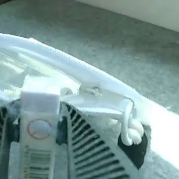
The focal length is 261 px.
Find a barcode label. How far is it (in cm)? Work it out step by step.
Position in the image: (38, 173)
Edges: (23, 172), (51, 174)
Span in the image = √((51 - 23)² + (174 - 172)²) = 28 px
Physical span ≈ 1.3 cm
Distance = focal length · physical span / span in the image = 261 · 1.3 / 28 = 12.1 cm
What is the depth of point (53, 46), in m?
0.488
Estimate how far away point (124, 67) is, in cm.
41.0
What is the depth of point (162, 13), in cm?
49.0
